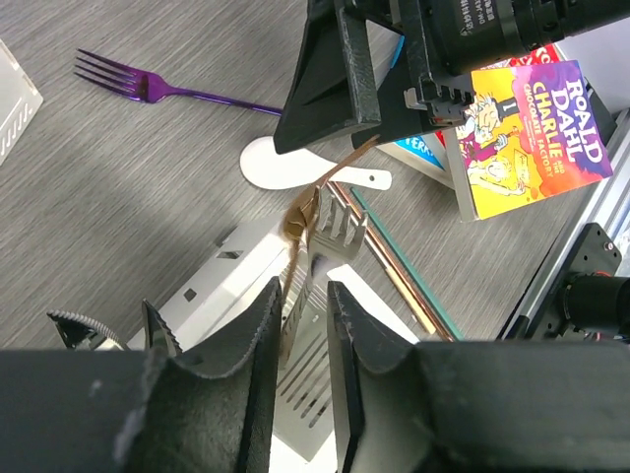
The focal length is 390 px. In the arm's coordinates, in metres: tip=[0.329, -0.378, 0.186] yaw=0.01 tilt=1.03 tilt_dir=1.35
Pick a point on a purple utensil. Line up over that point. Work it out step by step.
Purple utensil: at (136, 84)
Where the gripper would land: (232, 282)
Error right in the picture ~ -0.077 m
Error up in the picture ~ 0.144 m
Picture right, in the arm's axes = (cos(yaw), sin(yaw)) = (cos(0.01), sin(0.01)) = (1.000, 0.010)
Picture up, in the arm's axes = (-sin(yaw), cos(yaw)) = (-0.010, 1.000)
Move = error right * picture right + error up * picture up = -0.077 * (1.000, 0.010) + 0.144 * (-0.010, 1.000) = (-0.078, 0.143) m
Target = tip + move = (0.329, -0.378) + (-0.078, 0.143) = (0.251, -0.235) m
Length of the move = sqrt((-0.078)**2 + 0.143**2) = 0.163 m
Lined up already (within 0.02 m)? 0.163 >= 0.02, so no
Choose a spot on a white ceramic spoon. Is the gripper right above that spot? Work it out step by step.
White ceramic spoon: at (272, 171)
Where the gripper would land: (232, 282)
Error right in the picture ~ 0.026 m
Error up in the picture ~ 0.087 m
Picture right, in the arm's axes = (cos(yaw), sin(yaw)) = (cos(0.01), sin(0.01)) = (1.000, 0.010)
Picture up, in the arm's axes = (-sin(yaw), cos(yaw)) = (-0.010, 1.000)
Move = error right * picture right + error up * picture up = 0.026 * (1.000, 0.010) + 0.087 * (-0.010, 1.000) = (0.025, 0.087) m
Target = tip + move = (0.329, -0.378) + (0.025, 0.087) = (0.354, -0.291) m
Length of the move = sqrt(0.025**2 + 0.087**2) = 0.091 m
Lined up (within 0.02 m)? 0.091 >= 0.02, so no
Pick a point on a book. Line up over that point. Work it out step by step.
Book: at (528, 147)
Where the gripper would land: (232, 282)
Error right in the picture ~ 0.262 m
Error up in the picture ~ 0.126 m
Picture right, in the arm's axes = (cos(yaw), sin(yaw)) = (cos(0.01), sin(0.01)) = (1.000, 0.010)
Picture up, in the arm's axes = (-sin(yaw), cos(yaw)) = (-0.010, 1.000)
Move = error right * picture right + error up * picture up = 0.262 * (1.000, 0.010) + 0.126 * (-0.010, 1.000) = (0.261, 0.129) m
Target = tip + move = (0.329, -0.378) + (0.261, 0.129) = (0.590, -0.249) m
Length of the move = sqrt(0.261**2 + 0.129**2) = 0.291 m
Lined up already (within 0.02 m)? 0.291 >= 0.02, so no
